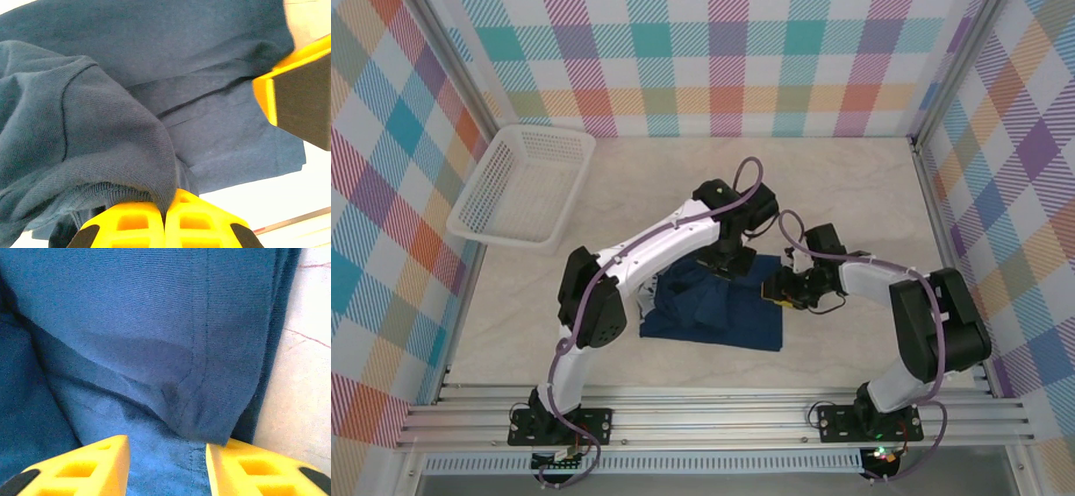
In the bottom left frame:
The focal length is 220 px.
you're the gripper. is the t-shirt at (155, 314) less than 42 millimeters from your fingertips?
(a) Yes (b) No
(b)
